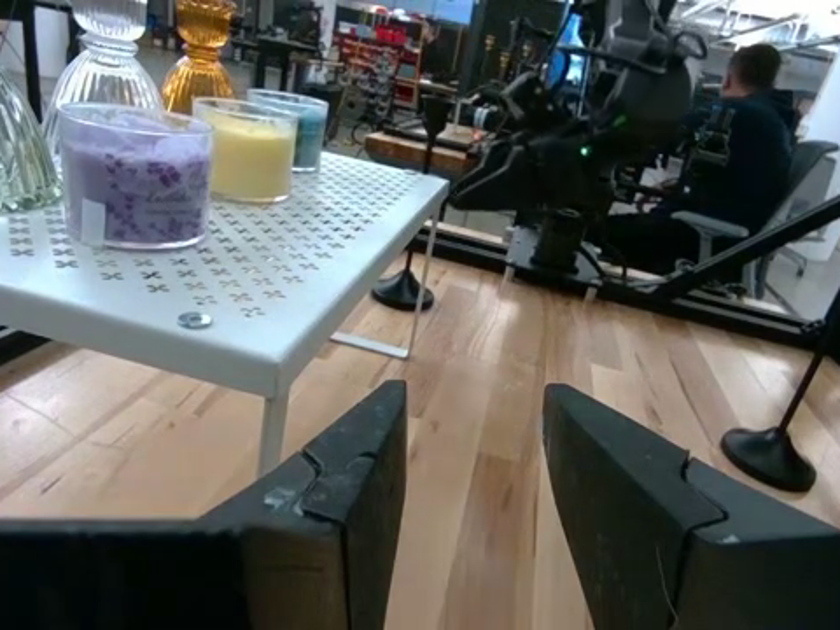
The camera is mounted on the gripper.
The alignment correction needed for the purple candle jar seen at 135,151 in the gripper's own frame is 11.9 cm to the left and 4.3 cm up.
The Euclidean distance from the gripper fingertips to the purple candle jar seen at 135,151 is 17.2 cm.
